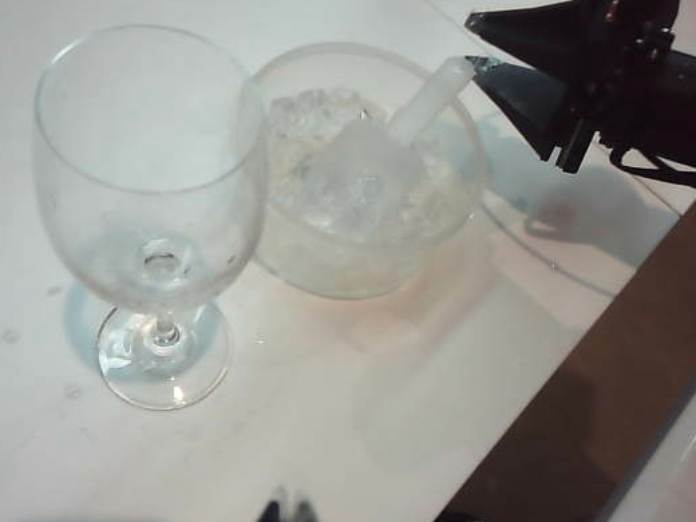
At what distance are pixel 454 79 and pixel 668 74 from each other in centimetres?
11.9

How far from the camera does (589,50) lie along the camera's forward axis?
32.6 cm

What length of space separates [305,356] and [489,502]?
37.37 inches

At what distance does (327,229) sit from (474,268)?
0.123 metres

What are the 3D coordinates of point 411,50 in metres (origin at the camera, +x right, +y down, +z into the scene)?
(0.053, -0.177, 0.519)

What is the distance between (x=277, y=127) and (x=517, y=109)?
0.500ft

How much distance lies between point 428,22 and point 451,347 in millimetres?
305

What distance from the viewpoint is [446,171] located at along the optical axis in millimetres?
385

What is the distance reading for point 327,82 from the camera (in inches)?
15.78

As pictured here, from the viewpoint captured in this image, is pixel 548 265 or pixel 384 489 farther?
pixel 548 265

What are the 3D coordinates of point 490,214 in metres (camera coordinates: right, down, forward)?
(0.106, -0.034, 0.451)

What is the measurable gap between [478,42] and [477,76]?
16.2 cm

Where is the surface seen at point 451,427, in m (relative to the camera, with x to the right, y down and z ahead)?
(0.063, 0.101, 0.364)

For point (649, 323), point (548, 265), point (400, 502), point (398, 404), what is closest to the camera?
point (400, 502)

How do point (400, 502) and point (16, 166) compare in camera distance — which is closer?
point (400, 502)

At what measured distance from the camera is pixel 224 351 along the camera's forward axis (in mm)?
355

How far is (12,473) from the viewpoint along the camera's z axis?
11.82 inches

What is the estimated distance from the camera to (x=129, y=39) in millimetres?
191

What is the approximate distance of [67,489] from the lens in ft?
0.992

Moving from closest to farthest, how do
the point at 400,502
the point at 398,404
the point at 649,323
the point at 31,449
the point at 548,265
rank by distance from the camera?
the point at 31,449
the point at 400,502
the point at 398,404
the point at 548,265
the point at 649,323

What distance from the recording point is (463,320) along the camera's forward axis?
0.402 m

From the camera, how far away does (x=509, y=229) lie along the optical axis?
1.473 feet
